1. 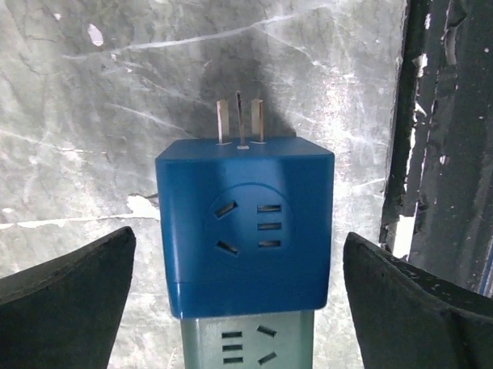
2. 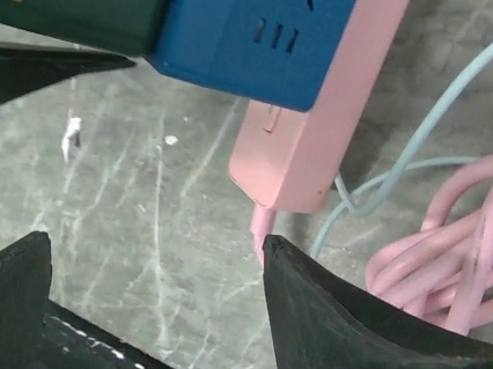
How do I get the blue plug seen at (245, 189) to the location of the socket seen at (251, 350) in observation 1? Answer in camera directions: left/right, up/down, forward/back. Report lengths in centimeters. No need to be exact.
right 0 cm, down 6 cm and forward 2 cm
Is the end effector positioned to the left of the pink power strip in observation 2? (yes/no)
yes
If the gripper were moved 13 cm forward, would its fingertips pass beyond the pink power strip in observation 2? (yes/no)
yes
